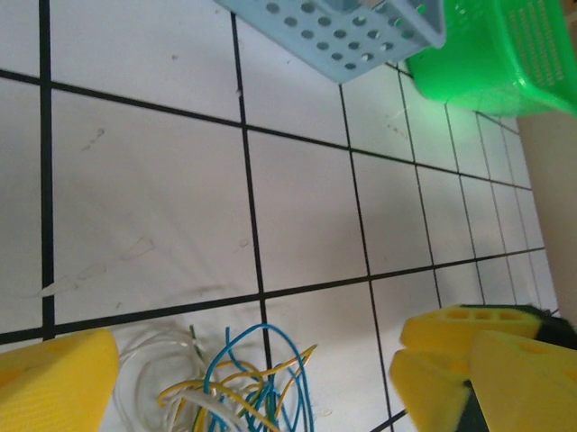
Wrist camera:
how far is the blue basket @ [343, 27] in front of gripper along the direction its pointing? 7.3 inches.
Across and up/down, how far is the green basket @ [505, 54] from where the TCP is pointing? Right 6.8 inches; up 2.5 inches.
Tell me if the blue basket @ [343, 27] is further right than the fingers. Yes.
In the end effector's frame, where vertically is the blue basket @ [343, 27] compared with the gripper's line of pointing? Up 3.2 inches.
